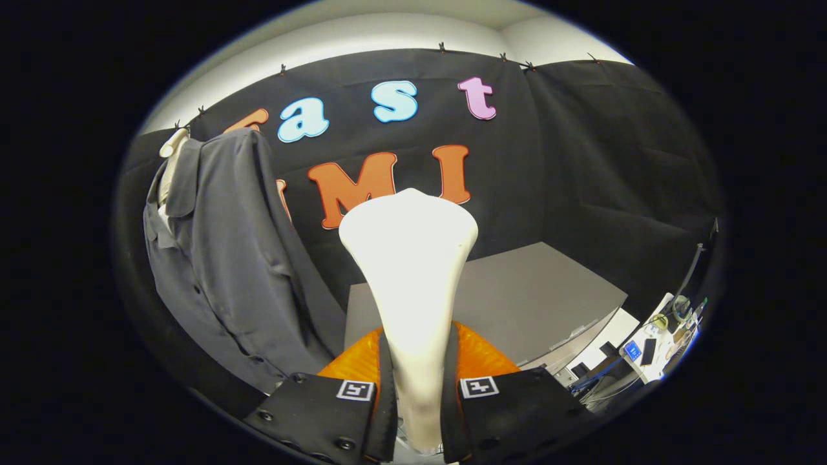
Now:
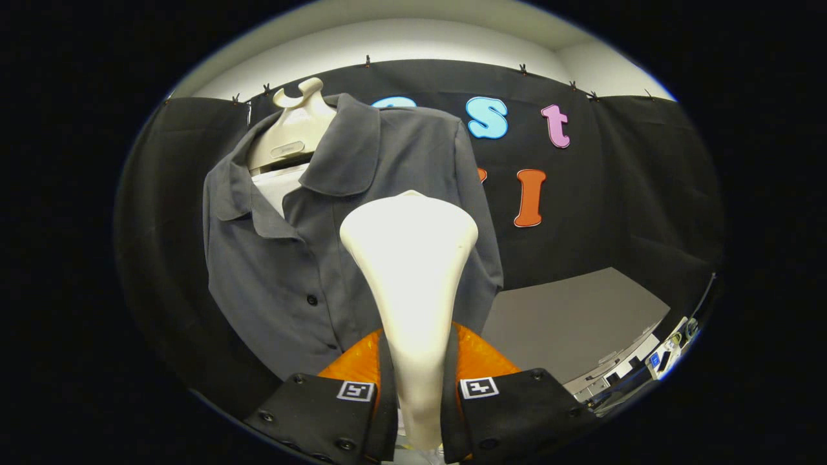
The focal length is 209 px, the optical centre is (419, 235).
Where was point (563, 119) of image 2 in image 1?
[487, 90]
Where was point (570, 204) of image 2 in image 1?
[502, 177]
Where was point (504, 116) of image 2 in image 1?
[413, 96]
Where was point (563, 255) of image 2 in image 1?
[503, 232]
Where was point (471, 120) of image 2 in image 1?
[377, 106]
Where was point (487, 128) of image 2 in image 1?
[394, 111]
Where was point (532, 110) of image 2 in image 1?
[446, 85]
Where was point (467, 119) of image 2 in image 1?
[373, 106]
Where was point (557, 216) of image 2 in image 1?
[487, 191]
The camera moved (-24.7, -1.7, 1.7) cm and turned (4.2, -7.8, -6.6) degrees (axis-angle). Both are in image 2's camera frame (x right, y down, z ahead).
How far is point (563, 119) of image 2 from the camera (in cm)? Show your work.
In image 1: (487, 90)
Lens distortion: too large to triangulate
Depth: about 76.4 cm
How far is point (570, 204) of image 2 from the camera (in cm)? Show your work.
In image 1: (502, 177)
Lens distortion: too large to triangulate
Depth: about 94.8 cm
